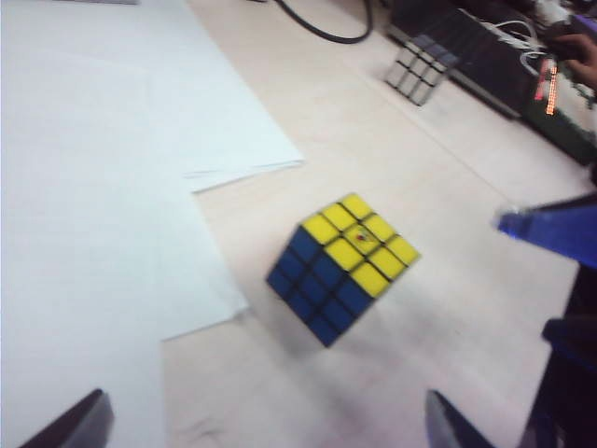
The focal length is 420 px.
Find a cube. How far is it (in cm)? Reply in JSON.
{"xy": [345, 256], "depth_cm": 22.6}
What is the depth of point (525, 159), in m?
0.566
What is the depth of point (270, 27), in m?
0.509
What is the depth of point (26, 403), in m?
0.177
